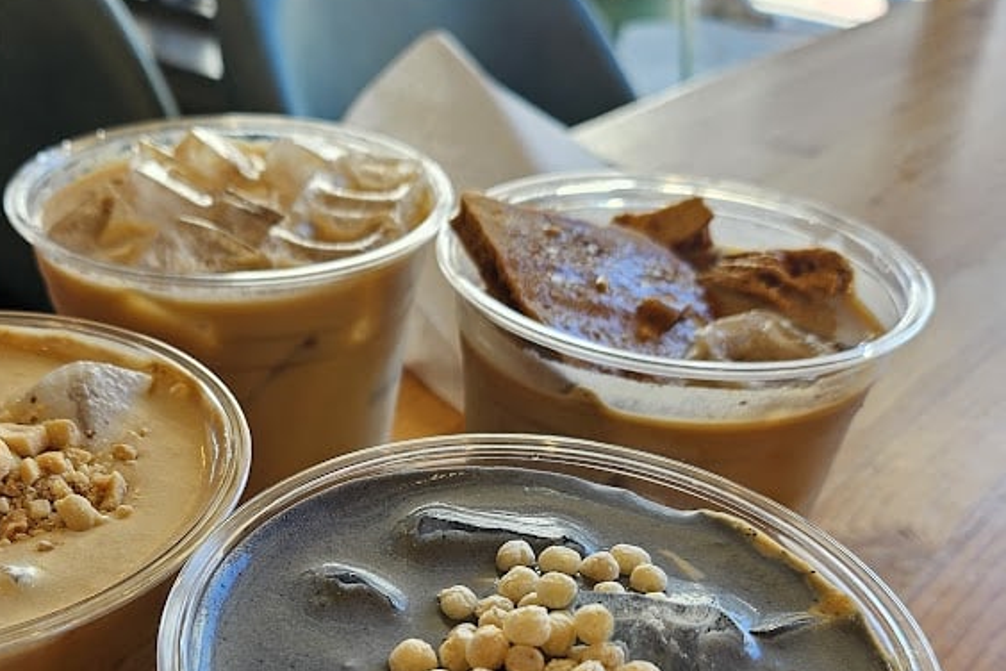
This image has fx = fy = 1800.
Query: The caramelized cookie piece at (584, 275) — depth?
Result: 33.4 centimetres.
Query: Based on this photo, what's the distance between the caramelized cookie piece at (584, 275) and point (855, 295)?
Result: 6.0 centimetres.
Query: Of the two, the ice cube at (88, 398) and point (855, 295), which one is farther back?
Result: Point (855, 295).
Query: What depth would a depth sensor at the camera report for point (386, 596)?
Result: 25.4 centimetres.
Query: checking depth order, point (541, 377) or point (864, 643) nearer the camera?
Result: Point (864, 643).
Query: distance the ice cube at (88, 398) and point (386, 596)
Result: 6.7 centimetres.
